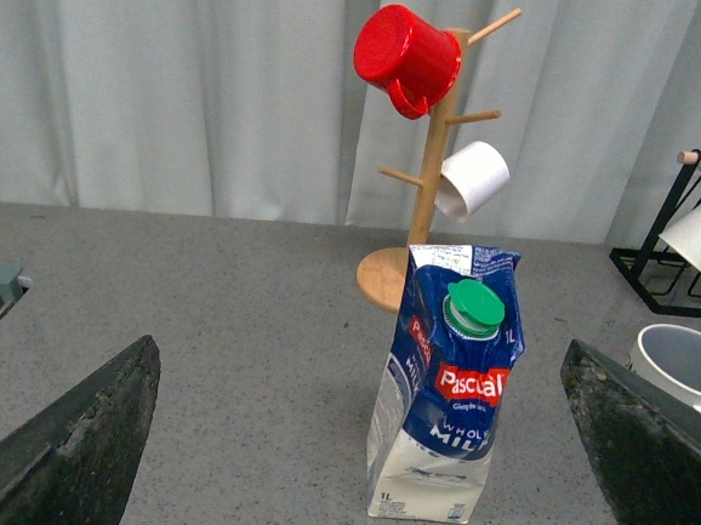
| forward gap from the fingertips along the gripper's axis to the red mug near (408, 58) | 0.345 metres |
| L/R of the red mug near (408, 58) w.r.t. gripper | Right |
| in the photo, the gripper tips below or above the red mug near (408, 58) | Below |
